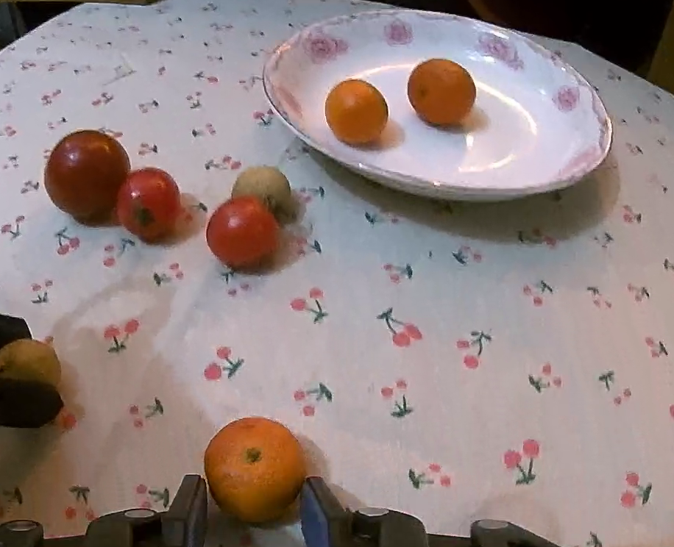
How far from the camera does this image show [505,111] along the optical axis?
0.292 m

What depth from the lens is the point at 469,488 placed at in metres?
0.162

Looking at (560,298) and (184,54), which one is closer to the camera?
(560,298)

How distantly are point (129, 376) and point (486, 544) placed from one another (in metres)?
0.147

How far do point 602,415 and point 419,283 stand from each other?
0.088m

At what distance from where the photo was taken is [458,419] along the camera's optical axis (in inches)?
7.02

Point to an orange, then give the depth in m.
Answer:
[256, 469], 0.129 m

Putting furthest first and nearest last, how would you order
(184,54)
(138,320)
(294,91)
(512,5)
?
(512,5) → (184,54) → (294,91) → (138,320)

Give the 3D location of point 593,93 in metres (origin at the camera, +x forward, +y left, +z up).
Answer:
(0.267, -0.143, 0.102)

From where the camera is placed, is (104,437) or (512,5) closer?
(104,437)

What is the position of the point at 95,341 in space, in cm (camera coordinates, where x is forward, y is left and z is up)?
(19.4, 9.3, -2.5)

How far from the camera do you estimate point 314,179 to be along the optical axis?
255mm

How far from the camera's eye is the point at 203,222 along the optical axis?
0.785 ft

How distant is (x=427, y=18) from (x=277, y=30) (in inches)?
4.47

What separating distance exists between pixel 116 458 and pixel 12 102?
0.909 feet

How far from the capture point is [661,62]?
1.131 ft

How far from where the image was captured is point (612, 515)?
0.154 m

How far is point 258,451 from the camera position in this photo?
0.132 m
